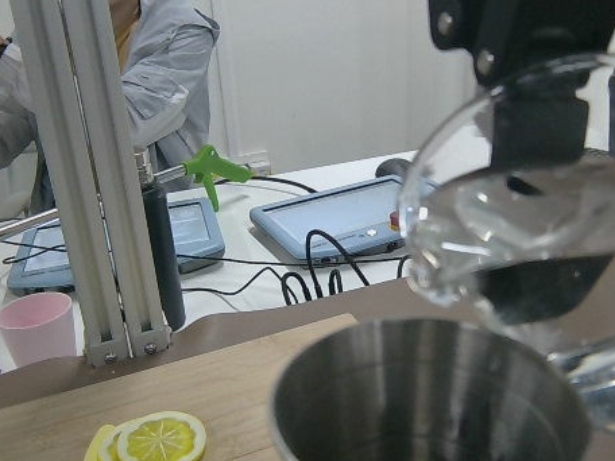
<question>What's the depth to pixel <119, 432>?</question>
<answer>Around 43 centimetres</answer>
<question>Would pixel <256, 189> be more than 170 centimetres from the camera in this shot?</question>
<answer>Nope</answer>
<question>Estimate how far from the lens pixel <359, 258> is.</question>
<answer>Around 92 centimetres</answer>
